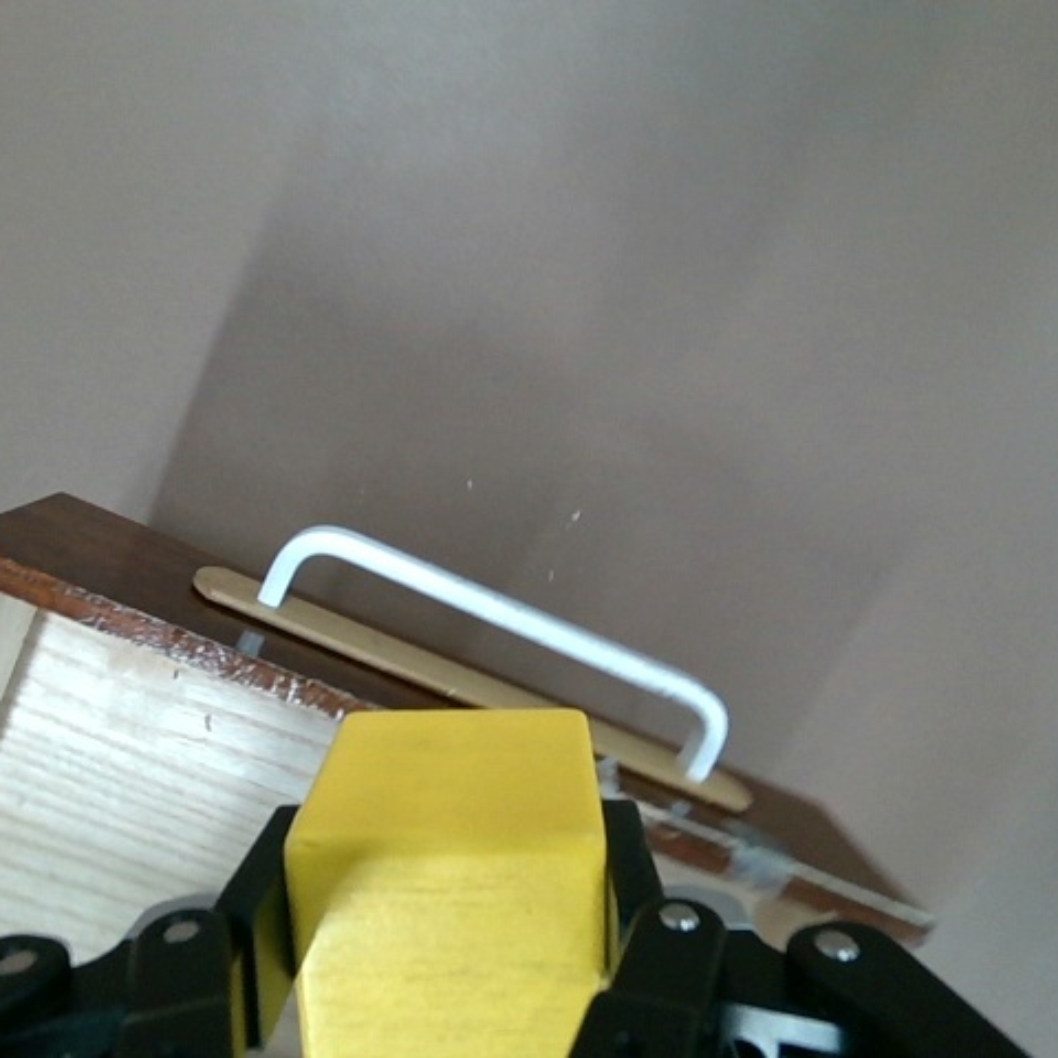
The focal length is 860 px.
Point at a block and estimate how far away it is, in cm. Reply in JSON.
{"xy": [448, 847], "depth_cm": 12.6}
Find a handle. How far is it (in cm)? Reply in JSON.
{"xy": [331, 541], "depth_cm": 27.0}
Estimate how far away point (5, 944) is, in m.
0.107
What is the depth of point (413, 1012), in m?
0.130
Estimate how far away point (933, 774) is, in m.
0.482
